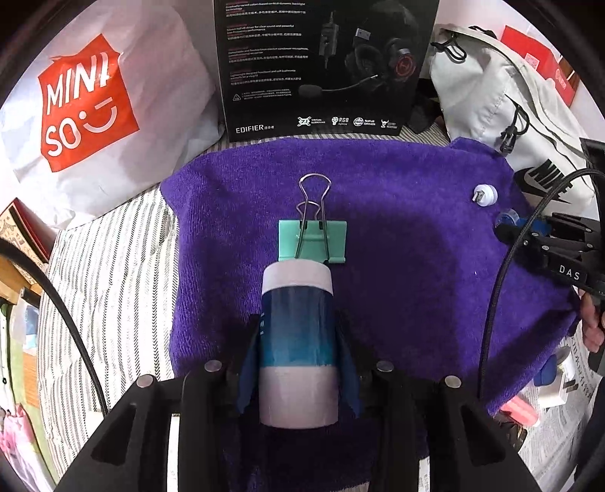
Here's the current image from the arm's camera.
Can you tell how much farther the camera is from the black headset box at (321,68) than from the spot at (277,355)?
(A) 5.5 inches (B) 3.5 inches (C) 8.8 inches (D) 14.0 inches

B

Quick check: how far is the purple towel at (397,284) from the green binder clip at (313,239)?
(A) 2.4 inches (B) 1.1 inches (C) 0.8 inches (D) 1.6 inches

A

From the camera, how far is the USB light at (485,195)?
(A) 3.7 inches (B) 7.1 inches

B

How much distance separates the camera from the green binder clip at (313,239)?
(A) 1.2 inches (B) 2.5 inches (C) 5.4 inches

C

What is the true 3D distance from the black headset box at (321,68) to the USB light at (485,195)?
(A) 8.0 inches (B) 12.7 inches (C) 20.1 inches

A

